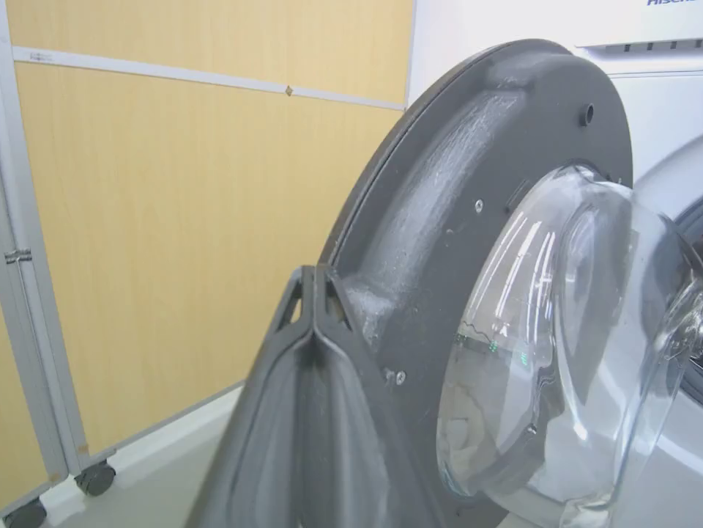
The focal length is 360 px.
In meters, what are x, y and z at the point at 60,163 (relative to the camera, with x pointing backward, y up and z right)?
(-0.492, 0.150, -0.438)

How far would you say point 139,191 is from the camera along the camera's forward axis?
1.968ft

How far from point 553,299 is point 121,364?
719mm

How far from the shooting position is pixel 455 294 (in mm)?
206

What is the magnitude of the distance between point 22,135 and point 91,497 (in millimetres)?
679

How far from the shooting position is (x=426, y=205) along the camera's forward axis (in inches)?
7.50

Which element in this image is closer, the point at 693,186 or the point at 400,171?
the point at 400,171

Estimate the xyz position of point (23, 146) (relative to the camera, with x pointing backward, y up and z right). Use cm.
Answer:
(-44.3, 16.3, -45.3)

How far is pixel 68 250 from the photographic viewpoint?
531 millimetres

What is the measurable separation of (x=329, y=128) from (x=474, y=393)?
0.824 metres

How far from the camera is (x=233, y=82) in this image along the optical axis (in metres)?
0.682

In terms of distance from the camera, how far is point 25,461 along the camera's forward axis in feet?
1.800

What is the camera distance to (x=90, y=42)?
47.6cm

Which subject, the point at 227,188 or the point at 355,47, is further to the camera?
the point at 355,47

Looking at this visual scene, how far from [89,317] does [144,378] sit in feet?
0.581

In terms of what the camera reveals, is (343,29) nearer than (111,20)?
No

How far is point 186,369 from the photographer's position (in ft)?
2.498

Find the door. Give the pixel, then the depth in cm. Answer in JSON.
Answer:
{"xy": [442, 219], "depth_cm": 19.0}
